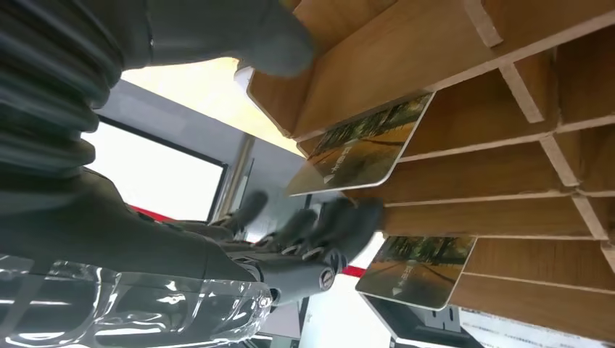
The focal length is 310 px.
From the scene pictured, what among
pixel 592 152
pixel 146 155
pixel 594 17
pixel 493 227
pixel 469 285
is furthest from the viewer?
pixel 146 155

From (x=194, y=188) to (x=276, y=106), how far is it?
3.02m

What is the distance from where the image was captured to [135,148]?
278.4 cm

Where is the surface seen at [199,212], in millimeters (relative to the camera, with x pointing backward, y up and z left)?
(-2973, -325, 1017)

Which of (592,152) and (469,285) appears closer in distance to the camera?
(592,152)

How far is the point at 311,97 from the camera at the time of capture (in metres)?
0.16

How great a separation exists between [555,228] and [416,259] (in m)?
0.06

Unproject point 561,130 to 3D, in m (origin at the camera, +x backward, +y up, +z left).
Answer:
(-0.084, 0.013, -0.069)

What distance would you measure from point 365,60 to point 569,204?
0.10 m

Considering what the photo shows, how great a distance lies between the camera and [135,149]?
2783 millimetres

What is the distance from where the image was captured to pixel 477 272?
0.16 metres

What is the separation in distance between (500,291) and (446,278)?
59 millimetres

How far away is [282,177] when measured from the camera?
10.031ft

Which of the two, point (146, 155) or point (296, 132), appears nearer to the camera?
point (296, 132)

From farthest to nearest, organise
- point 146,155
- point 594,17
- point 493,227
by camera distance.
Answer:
1. point 146,155
2. point 493,227
3. point 594,17

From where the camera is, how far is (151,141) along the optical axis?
9.377ft

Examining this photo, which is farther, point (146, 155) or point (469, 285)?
point (146, 155)

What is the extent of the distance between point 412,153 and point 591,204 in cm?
5.7

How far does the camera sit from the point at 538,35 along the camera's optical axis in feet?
0.23

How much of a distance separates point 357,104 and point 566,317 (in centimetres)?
13.9

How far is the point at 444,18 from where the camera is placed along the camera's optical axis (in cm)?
9.7

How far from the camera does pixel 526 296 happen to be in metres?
0.16

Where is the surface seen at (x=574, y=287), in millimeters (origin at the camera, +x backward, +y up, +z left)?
(-126, -44, -108)
